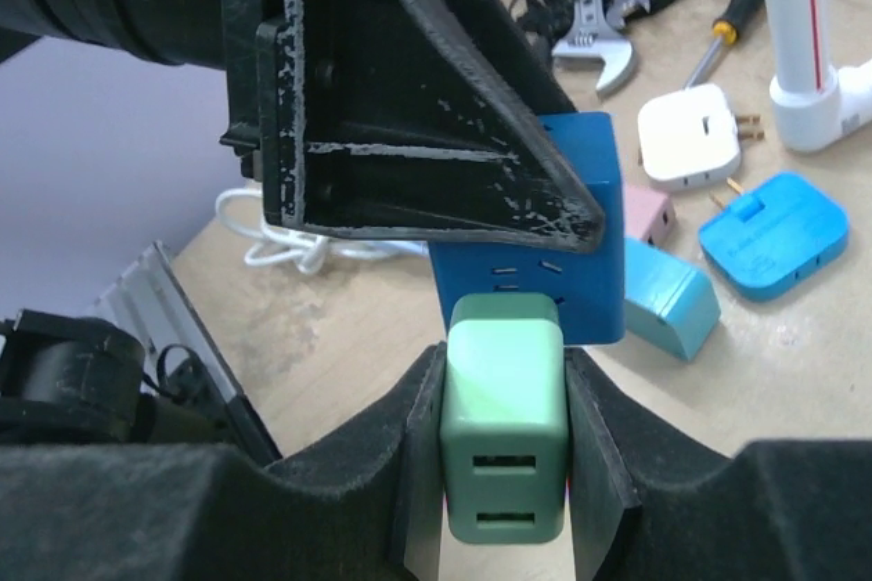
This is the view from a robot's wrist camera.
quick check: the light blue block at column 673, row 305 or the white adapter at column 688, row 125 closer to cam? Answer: light blue block
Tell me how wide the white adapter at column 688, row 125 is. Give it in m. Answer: 0.058
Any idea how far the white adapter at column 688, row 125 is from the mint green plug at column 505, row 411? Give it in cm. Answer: 29.8
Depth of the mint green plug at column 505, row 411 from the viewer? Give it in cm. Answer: 11.5
